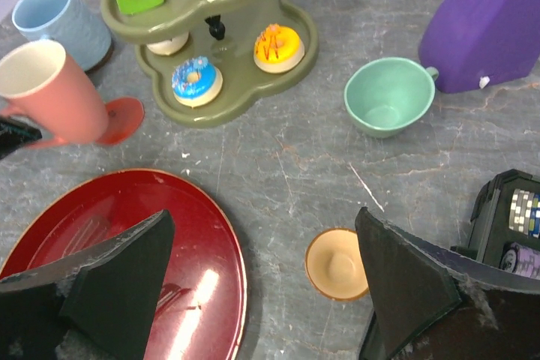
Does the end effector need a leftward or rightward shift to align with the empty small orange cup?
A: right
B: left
A
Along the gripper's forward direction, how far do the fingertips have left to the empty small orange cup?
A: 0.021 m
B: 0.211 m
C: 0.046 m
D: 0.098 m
C
